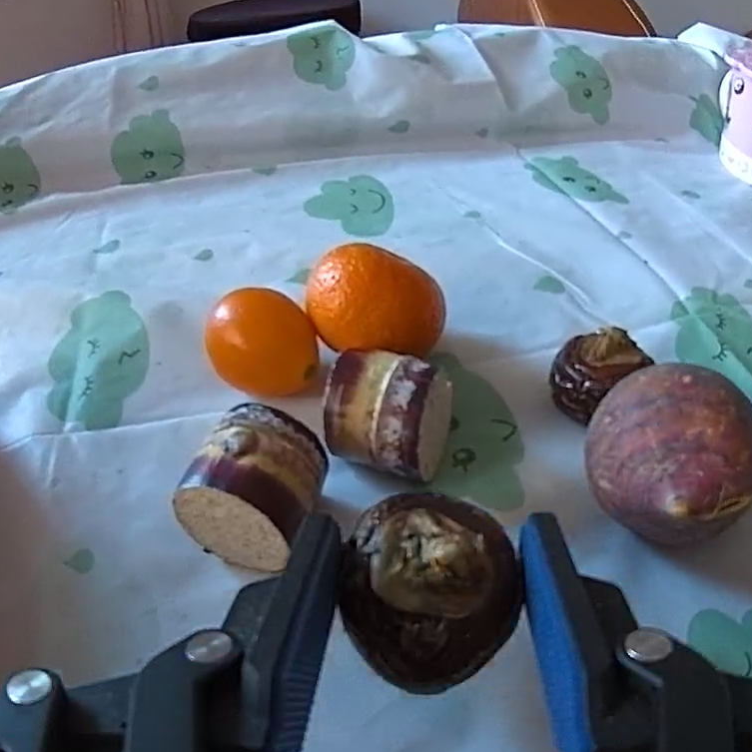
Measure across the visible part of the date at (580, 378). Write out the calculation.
True size ~ 3.3 cm
Edge pixels: (554, 403), (629, 334)
Size in pixels = sqrt((629 - 554)**2 + (403 - 334)**2) = 102 px
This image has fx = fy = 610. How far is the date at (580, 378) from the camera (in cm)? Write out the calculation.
Depth = focal length * true size / size in pixels = 610 * 3.3 / 102 = 19.7 cm
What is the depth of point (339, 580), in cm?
11.0
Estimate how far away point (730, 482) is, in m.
0.132
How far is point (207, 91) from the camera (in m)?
0.319
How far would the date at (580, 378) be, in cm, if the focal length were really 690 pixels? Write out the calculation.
Depth = focal length * true size / size in pixels = 690 * 3.3 / 102 = 22.3 cm
